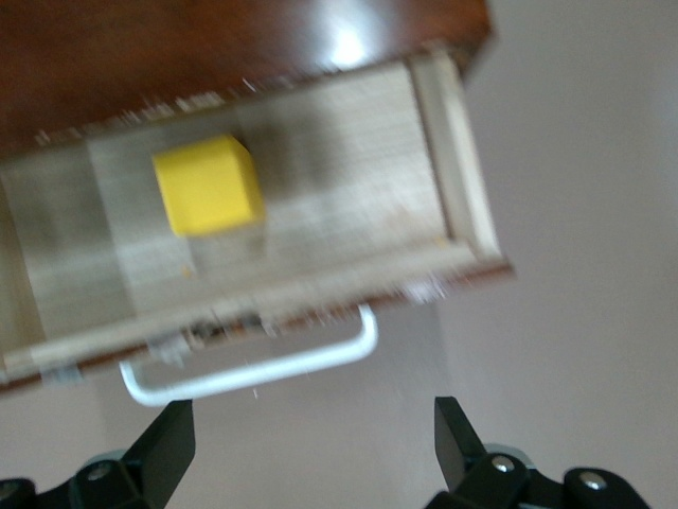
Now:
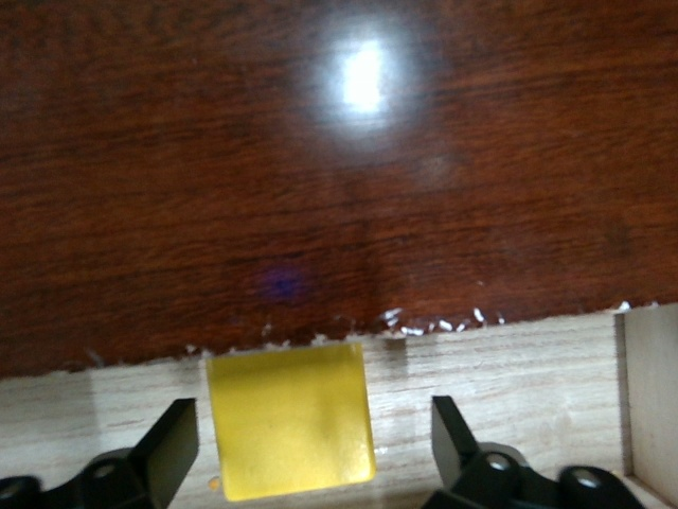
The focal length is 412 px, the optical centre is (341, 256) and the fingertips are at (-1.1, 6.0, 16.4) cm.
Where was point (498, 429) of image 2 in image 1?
[358, 221]
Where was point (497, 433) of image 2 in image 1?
[357, 223]
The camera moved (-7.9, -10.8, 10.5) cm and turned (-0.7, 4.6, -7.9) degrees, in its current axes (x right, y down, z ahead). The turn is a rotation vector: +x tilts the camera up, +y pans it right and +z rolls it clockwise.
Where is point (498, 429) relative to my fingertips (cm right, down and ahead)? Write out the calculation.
In image 1: (358, 221)
Lens distortion: small
With the camera's turn undone = (358, 221) rotated by (0.7, -4.6, 7.9) degrees = (330, 216)
Parallax in y = 216 - 429 = -213 px
Pixels from centre = 216 - 256 = -40 px
Depth = (focal length * move down - pixels from centre * move ahead) / parallax = (412 * (-10.8) - (-40) * 10.5) / (-213) = (-4449.6 - (-420)) / (-213) = -4029.6 / (-213) = 18.9 cm
Right of the camera: about 7.3 cm
Down from the camera: about 8.1 cm
From the fingertips = (right, down, depth) - fingertips = (7.3, 8.1, 18.9) - (-1.1, 6.0, 16.4) = (8.4, 2.1, 2.5) cm
Between the fingers? no
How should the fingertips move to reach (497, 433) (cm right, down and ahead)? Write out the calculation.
In image 1: (357, 223)
Lens distortion: small
With the camera's turn undone = (357, 223) rotated by (0.7, -4.6, 7.9) degrees = (329, 218)
Parallax in y = 218 - 433 = -215 px
Pixels from centre = 218 - 256 = -38 px
Depth = (focal length * move down - pixels from centre * move ahead) / parallax = (412 * (-10.8) - (-38) * 10.5) / (-215) = (-4449.6 - (-399)) / (-215) = -4050.6 / (-215) = 18.8 cm
Right of the camera = (x - centre x) * depth / focal length = (497 - 341) * 18.8 / 412 = 7.1 cm
Down from the camera = (y - centre y) * depth / focal length = (433 - 256) * 18.8 / 412 = 8.1 cm
From the fingertips = (right, down, depth) - fingertips = (7.1, 8.1, 18.8) - (-1.1, 6.0, 16.4) = (8.2, 2.1, 2.4) cm
Between the fingers? no
